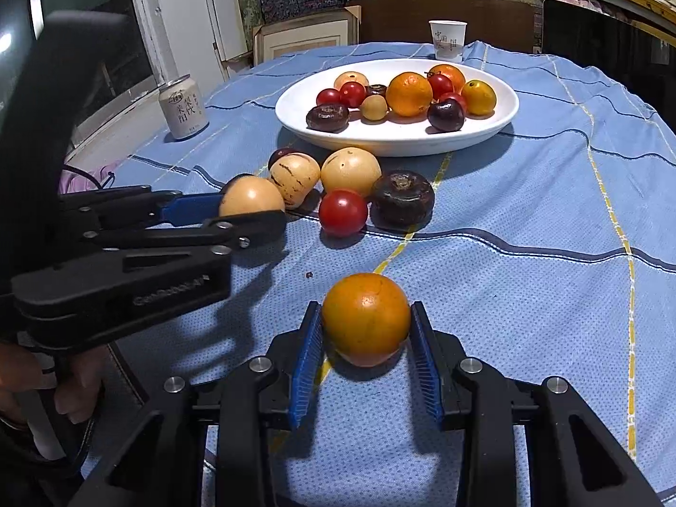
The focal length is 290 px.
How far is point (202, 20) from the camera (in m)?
1.029
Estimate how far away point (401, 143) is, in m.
0.199
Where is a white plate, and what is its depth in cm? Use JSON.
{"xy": [390, 142], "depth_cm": 19.8}
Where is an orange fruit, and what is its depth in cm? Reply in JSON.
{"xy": [366, 310], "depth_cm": 10.6}
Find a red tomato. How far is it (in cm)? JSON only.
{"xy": [342, 210], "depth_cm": 17.0}
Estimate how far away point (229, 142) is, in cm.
30.4
